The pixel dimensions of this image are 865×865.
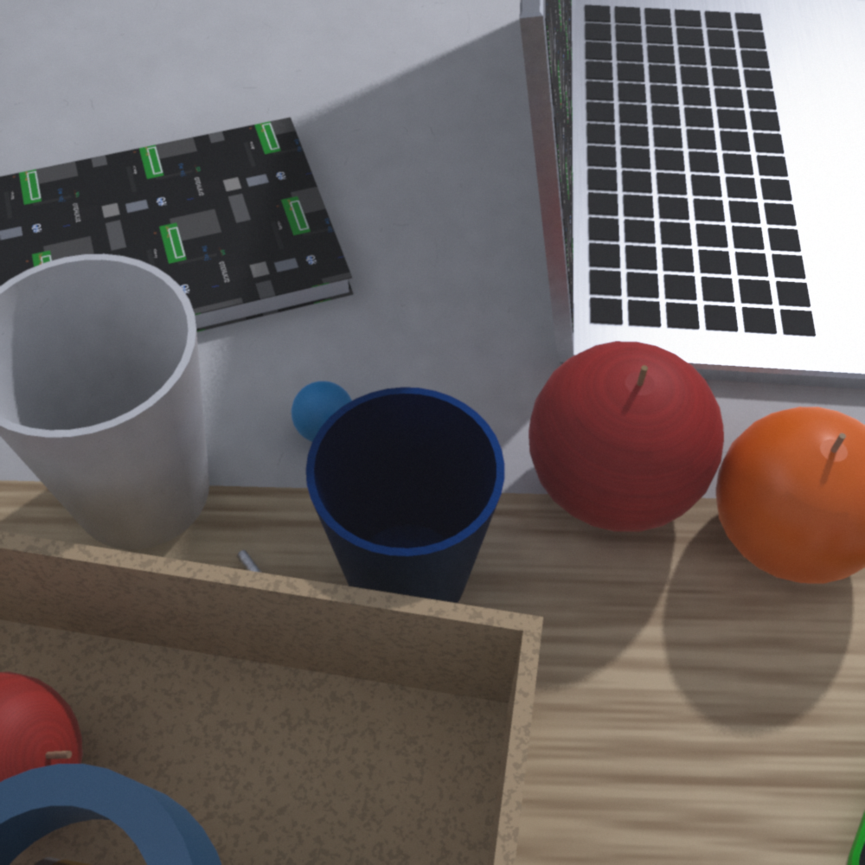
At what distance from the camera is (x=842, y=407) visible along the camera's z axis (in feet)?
1.663

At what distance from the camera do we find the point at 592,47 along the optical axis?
0.641 metres

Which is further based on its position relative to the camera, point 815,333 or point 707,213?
point 707,213

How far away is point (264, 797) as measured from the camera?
1.301 ft

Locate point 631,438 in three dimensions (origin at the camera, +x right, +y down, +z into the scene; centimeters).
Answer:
(7.8, 0.2, 40.9)

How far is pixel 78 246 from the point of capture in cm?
54.3

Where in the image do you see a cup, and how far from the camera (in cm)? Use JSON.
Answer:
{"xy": [96, 372], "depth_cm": 45.1}

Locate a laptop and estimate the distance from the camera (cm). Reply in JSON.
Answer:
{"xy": [704, 181], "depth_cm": 57.6}

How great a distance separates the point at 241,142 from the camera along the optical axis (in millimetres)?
589

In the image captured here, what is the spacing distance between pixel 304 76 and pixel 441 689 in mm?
401

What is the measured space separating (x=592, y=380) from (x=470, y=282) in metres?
0.147

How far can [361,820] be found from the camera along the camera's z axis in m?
0.392

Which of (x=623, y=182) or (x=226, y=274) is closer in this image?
(x=226, y=274)

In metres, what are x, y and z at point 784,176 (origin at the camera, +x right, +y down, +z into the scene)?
(0.195, -0.142, 0.580)

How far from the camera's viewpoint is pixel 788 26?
2.155 feet

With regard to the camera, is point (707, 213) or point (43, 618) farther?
point (707, 213)

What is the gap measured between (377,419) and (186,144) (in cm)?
26.6

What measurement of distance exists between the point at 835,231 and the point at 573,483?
0.243 m

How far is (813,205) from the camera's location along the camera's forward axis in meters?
0.568
